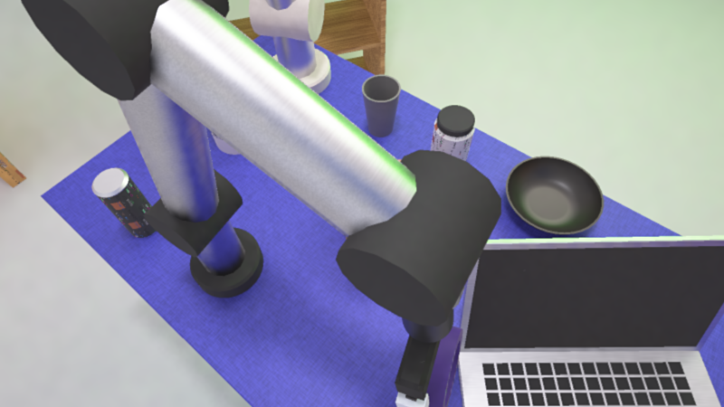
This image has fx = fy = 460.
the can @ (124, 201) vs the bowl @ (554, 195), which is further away the bowl
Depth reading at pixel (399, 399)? 44.1cm
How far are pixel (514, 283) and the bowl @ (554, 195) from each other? 28.8cm
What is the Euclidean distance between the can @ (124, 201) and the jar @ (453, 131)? 51.1cm
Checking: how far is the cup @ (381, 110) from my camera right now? 80.7cm
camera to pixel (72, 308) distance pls 145.3cm
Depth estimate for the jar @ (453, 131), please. 72.2cm
